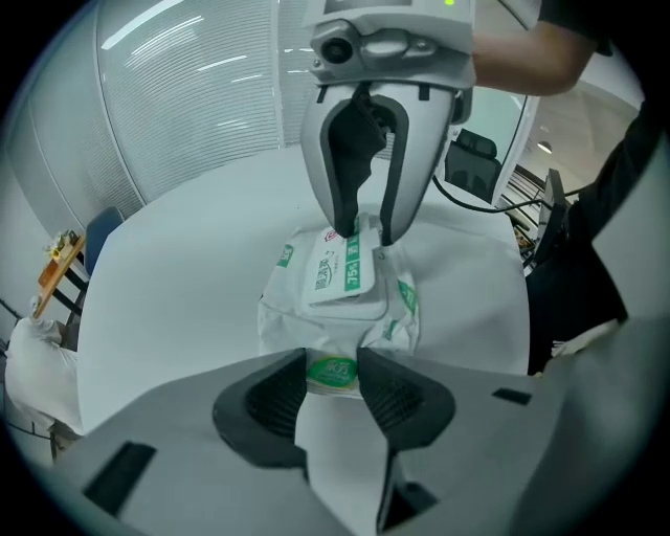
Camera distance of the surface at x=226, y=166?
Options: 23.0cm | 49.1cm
49.1cm
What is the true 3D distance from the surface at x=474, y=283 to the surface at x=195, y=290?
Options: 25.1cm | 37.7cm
37.7cm
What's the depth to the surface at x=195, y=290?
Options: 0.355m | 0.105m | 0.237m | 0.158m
0.158m
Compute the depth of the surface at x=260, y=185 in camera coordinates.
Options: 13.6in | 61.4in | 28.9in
13.6in
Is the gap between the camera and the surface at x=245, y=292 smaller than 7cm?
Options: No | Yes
No
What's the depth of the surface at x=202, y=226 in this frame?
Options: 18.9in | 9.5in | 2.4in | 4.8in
9.5in
